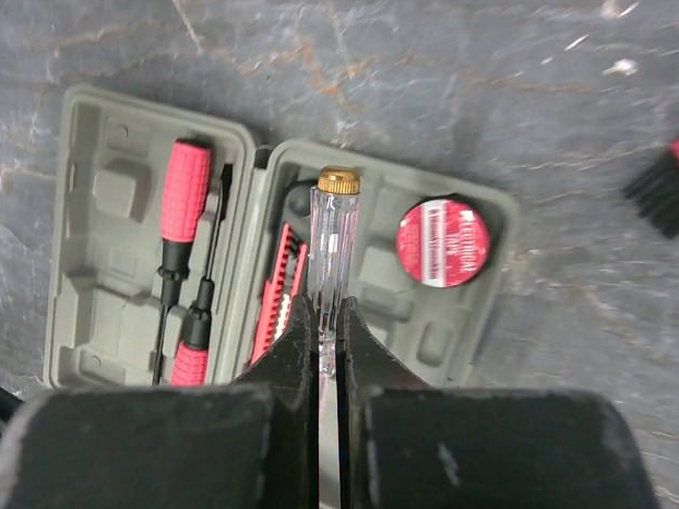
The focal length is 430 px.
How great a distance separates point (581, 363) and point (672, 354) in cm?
4.0

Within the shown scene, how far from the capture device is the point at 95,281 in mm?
273

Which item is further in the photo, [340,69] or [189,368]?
[189,368]

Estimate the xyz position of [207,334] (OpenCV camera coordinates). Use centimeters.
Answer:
(-7.6, 4.6, 24.6)

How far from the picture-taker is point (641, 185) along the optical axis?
0.193 metres

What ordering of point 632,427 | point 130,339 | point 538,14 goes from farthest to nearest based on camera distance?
1. point 130,339
2. point 632,427
3. point 538,14

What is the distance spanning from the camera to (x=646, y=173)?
19.2cm

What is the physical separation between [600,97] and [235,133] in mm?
173

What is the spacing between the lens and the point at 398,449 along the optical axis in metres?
0.031

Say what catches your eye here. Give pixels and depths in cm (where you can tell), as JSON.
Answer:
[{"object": "clear tester screwdriver", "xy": [333, 244]}, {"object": "round tape measure", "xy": [443, 243], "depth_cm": 20.1}]

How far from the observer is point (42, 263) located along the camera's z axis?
297 mm

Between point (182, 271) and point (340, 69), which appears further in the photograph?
point (182, 271)

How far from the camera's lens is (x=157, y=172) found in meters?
0.250

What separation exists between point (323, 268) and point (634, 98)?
6.34 inches

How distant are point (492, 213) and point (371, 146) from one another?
69mm

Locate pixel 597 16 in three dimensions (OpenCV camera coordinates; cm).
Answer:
(11.3, -10.4, 18.6)

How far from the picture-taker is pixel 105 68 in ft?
0.835

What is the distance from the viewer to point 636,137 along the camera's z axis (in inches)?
7.51
